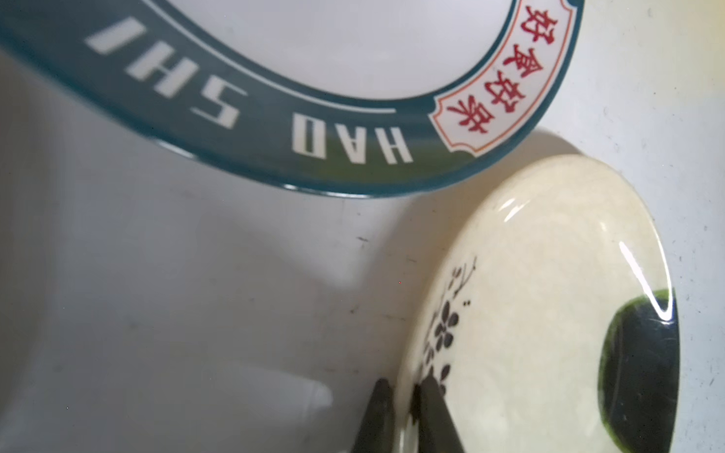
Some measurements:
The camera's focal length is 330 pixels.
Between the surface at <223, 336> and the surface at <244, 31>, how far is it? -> 6.5 centimetres
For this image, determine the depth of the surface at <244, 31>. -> 7.6 centimetres
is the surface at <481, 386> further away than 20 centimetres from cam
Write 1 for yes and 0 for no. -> 0
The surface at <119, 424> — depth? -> 7.5 centimetres
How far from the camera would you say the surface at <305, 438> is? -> 9.1 centimetres
